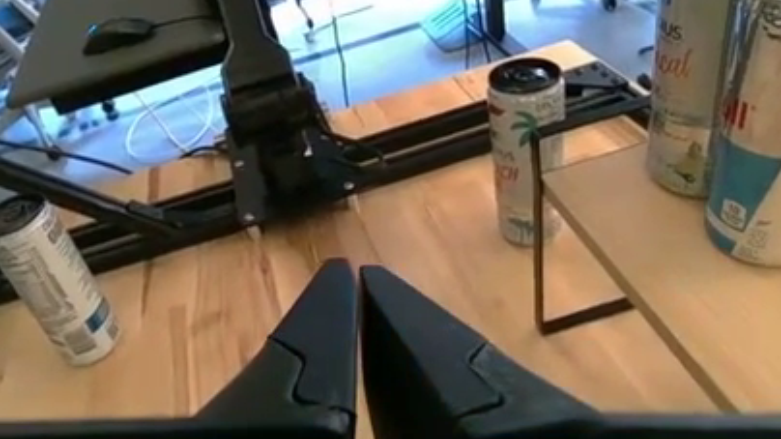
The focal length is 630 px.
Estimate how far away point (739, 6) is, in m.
0.259
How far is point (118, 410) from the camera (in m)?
0.508
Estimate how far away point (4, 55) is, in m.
2.705
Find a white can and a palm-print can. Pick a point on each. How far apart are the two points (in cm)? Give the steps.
White can: pixel (33, 252), depth ~ 48.2 cm
Palm-print can: pixel (526, 80), depth ~ 47.7 cm
Gap in the image plane ~ 40.1 cm
Depth gap = 48.2 - 47.7 = 0.5 cm
Straight-line distance = sqrt(gap in the image plane**2 + depth gap**2) = sqrt(40.1**2 + 0.5**2) = 40.1 cm
